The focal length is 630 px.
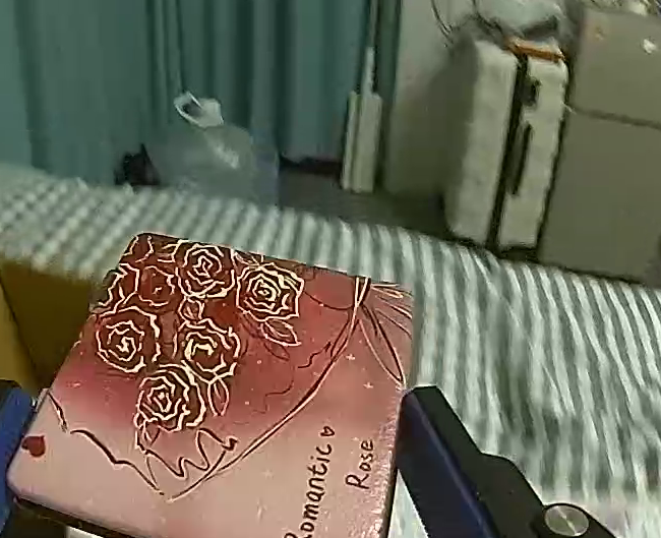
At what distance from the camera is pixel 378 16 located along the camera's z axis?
202.4cm

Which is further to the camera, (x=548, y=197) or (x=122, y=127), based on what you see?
(x=122, y=127)

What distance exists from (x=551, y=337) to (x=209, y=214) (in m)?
0.32

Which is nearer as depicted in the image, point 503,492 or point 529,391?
point 503,492

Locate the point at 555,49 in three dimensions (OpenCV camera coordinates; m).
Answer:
(0.633, -0.576, 1.563)

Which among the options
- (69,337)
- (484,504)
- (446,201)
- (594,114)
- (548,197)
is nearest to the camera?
(484,504)

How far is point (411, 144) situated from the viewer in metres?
2.21

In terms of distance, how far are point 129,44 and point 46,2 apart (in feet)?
1.77

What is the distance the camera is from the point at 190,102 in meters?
1.59

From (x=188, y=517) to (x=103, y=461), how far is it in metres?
0.02

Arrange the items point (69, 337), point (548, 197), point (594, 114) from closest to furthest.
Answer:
point (69, 337), point (594, 114), point (548, 197)

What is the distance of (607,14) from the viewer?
1.48 m

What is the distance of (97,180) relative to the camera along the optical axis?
77.24 inches

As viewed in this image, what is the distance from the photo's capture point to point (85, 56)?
1752 millimetres

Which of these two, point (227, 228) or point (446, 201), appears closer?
point (227, 228)

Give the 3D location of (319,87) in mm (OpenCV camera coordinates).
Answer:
(-28, -649, 2204)

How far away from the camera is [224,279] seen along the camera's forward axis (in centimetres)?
12.8

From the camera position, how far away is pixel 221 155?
1619mm

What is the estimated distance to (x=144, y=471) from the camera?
0.315ft

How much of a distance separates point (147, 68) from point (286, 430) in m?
2.30

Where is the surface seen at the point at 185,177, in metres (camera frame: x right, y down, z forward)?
(-0.381, -0.242, 1.619)

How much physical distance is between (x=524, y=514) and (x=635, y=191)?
6.144ft

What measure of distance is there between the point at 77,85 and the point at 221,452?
188.8cm
